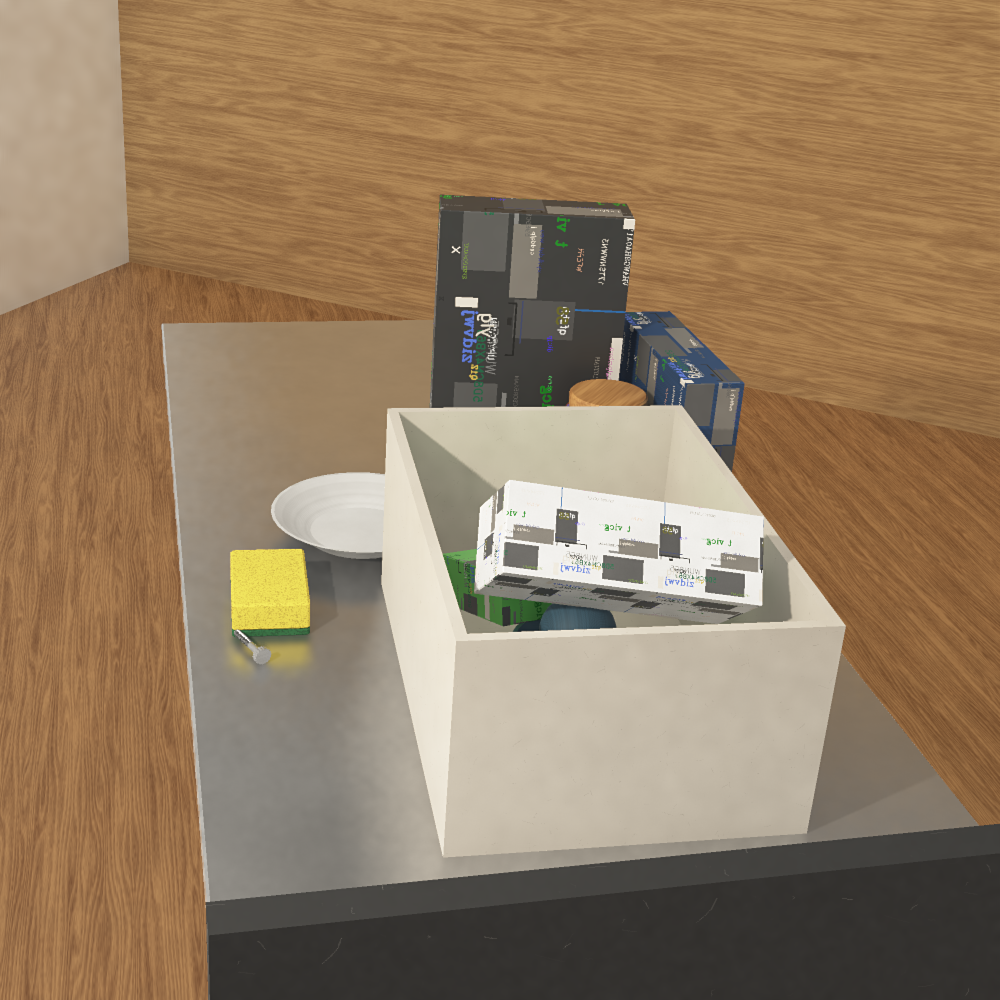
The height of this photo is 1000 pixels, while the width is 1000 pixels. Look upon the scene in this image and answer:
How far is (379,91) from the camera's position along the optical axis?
4.134 metres

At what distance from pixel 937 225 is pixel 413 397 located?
2.323 metres

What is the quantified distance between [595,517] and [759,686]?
156 millimetres

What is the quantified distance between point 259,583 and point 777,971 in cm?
69.0

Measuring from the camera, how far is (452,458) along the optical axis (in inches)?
51.35

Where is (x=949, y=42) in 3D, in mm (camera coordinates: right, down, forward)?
(1047, -1065, 3522)

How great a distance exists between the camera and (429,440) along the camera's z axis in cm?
129.3

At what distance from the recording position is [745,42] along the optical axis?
12.150 ft

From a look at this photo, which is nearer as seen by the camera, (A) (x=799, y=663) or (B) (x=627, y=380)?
(A) (x=799, y=663)

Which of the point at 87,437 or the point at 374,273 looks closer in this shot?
the point at 87,437

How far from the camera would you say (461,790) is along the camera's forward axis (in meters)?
0.999

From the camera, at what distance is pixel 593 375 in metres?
1.515

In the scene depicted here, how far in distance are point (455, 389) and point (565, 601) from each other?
492 millimetres

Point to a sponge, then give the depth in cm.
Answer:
(269, 592), 126.6 cm

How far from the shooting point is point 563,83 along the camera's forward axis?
3922 millimetres

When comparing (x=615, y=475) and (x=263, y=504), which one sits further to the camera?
(x=263, y=504)

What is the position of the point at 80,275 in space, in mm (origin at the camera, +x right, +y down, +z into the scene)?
(-1239, -663, 4469)

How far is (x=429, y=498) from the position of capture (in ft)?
4.321
